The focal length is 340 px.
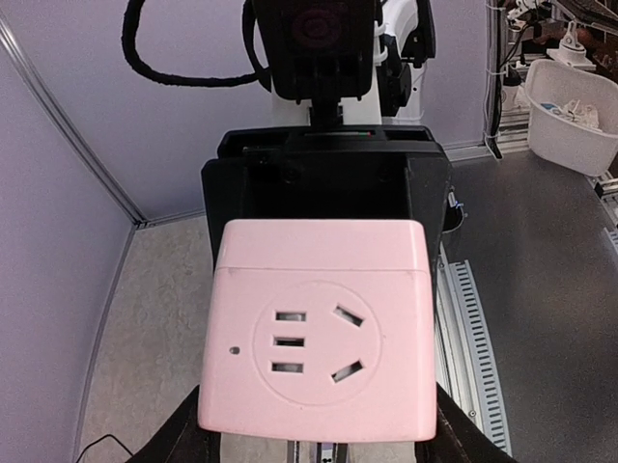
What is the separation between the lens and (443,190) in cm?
11.6

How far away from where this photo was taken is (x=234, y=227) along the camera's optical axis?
0.308ft

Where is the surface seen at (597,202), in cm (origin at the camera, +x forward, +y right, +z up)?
(57.7, 64.8, 6.8)

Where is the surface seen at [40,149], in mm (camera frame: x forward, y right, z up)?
(625, -650, 200)

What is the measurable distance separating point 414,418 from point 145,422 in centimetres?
67.6

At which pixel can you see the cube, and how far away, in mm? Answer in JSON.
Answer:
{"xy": [319, 338], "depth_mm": 77}

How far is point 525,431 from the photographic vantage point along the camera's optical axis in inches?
15.09

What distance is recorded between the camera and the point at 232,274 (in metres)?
0.087

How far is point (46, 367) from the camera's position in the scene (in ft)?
1.790

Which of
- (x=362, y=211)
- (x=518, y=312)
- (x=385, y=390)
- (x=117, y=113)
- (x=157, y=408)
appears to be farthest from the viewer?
(x=117, y=113)

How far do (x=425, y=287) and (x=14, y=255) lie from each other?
79.2cm

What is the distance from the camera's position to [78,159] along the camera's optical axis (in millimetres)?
758

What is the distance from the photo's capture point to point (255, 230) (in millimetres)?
92

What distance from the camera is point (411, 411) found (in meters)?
0.068

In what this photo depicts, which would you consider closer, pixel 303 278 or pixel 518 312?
pixel 303 278

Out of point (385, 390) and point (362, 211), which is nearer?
point (385, 390)

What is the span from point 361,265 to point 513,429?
0.516 meters

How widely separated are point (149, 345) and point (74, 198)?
0.428 meters
